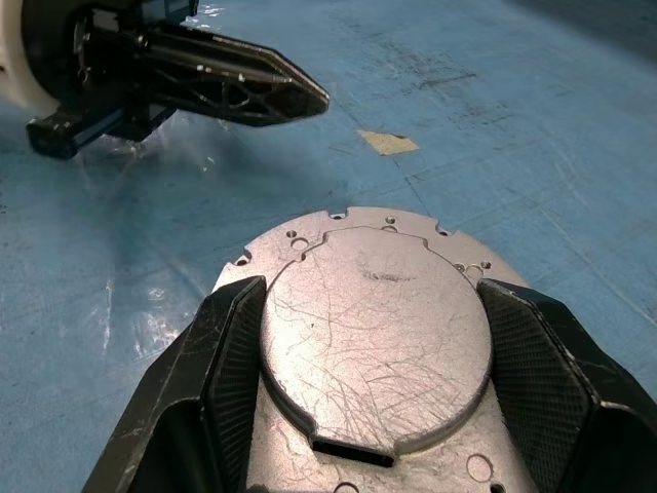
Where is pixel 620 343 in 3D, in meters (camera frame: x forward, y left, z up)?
(0.152, -0.112, -0.036)

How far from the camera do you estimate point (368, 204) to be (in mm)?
191

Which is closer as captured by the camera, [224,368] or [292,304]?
[224,368]

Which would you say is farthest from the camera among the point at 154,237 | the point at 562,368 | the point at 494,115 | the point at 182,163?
the point at 494,115

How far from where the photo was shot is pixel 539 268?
173mm

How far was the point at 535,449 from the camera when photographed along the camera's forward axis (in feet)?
0.242

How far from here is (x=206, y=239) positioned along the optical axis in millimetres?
170

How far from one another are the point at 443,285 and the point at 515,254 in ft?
0.313

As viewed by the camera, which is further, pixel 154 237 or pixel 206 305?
pixel 154 237

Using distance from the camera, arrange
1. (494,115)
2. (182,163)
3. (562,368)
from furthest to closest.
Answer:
(494,115) > (182,163) > (562,368)

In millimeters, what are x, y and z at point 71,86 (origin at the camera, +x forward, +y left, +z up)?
(143, 91, 58)

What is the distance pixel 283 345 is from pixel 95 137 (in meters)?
0.106

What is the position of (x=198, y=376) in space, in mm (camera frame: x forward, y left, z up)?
(64, 20, -20)

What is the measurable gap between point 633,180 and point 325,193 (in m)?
0.173

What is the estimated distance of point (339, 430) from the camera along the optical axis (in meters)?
0.075

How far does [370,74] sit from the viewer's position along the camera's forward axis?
11.17 inches

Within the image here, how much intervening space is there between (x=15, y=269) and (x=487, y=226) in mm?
197

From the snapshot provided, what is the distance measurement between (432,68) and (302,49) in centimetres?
9.8

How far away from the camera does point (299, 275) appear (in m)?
0.103

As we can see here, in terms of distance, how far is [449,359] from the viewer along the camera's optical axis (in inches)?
3.38

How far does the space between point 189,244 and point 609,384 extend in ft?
0.481

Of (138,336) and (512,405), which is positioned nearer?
(512,405)

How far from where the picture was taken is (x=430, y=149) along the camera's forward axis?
0.225 m
